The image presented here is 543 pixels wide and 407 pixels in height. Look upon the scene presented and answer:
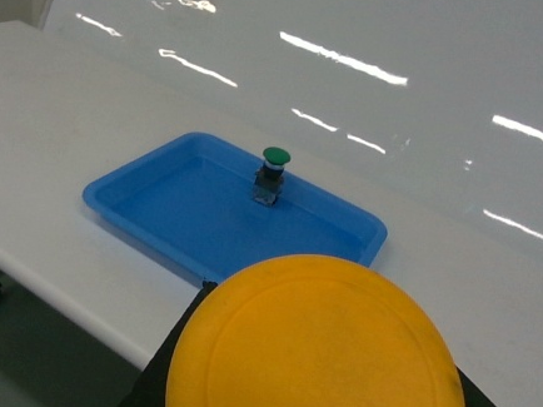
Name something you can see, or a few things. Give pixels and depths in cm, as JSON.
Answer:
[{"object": "yellow button", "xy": [314, 376], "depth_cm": 6.7}]

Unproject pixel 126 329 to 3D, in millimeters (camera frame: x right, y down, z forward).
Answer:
(-139, 121, 475)

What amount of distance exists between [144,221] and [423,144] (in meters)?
0.460

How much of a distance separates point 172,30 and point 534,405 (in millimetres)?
805

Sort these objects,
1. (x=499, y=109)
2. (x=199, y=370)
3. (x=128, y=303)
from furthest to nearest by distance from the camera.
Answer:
(x=499, y=109), (x=128, y=303), (x=199, y=370)

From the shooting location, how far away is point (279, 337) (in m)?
0.069

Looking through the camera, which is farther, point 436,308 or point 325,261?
point 436,308

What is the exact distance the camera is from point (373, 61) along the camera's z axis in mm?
815

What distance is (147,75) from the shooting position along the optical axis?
949mm

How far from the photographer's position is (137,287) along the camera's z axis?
1.704ft

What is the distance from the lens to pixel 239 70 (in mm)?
892

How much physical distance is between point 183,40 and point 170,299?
57.4cm

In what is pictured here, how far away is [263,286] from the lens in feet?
0.239

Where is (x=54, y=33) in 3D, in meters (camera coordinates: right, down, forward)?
(-0.458, -0.360, 1.021)

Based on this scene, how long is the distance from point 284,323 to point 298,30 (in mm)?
841

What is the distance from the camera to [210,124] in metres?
0.857

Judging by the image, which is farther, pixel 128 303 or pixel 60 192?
pixel 60 192

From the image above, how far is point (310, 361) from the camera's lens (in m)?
0.068
